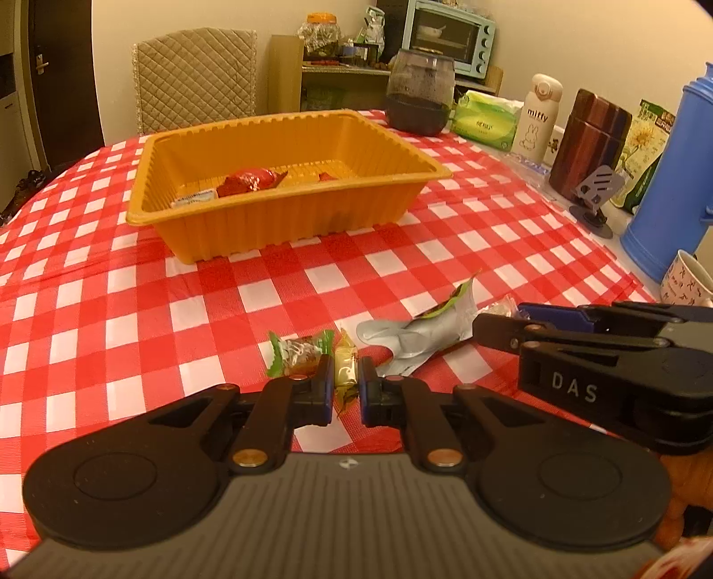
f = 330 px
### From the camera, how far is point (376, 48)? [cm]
105.3

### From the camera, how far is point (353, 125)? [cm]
40.3

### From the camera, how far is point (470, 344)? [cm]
22.9

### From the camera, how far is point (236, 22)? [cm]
95.9

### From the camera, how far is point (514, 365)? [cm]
21.8

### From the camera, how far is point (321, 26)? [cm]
97.4

